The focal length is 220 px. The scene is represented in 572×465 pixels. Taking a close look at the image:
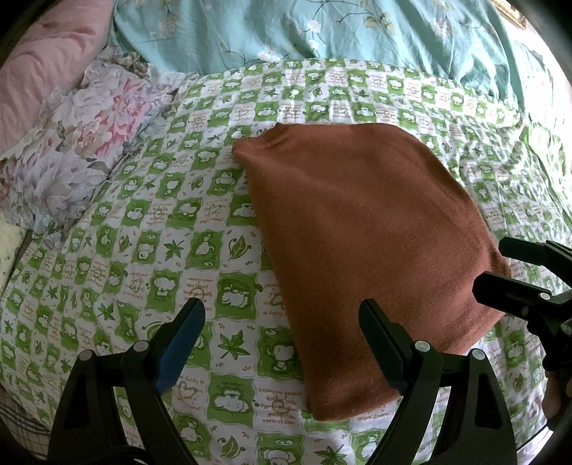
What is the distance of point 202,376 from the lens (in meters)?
0.153

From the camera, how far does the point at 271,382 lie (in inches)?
5.87

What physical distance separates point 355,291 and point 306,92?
33.1 cm

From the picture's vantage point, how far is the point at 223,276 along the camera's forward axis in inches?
7.94

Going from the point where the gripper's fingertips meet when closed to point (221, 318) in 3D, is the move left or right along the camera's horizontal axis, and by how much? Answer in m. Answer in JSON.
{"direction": "left", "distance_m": 0.053}

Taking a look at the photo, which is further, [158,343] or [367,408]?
[367,408]

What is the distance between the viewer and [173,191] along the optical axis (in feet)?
0.865

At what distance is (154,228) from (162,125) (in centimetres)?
23.1

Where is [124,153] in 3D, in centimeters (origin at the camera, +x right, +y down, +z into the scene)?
(-28.5, -15.7, 30.4)

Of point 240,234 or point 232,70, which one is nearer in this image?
point 240,234

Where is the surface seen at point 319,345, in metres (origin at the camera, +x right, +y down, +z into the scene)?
(0.026, 0.073, 0.138)

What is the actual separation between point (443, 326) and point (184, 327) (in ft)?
0.592

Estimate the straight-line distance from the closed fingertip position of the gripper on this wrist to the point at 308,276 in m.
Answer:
0.034

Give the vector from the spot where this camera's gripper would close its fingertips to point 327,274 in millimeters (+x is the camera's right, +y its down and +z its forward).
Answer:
(33, -10, 25)

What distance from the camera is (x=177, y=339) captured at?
2.91 inches

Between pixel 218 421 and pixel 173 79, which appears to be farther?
pixel 173 79

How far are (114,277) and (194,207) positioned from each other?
0.132m

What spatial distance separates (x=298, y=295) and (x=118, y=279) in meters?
0.209

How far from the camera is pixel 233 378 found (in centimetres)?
15.3

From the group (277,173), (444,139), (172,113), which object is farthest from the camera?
(172,113)

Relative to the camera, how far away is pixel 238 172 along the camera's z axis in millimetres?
267

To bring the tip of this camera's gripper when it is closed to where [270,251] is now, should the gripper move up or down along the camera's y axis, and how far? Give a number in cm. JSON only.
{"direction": "up", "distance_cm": 2.5}

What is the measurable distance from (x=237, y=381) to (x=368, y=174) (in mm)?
229

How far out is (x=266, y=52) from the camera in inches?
12.92

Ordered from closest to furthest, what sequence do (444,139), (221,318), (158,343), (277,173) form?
1. (158,343)
2. (221,318)
3. (277,173)
4. (444,139)

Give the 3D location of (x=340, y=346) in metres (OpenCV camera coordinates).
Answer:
(0.040, 0.072, 0.134)

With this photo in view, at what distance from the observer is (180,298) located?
0.192 meters
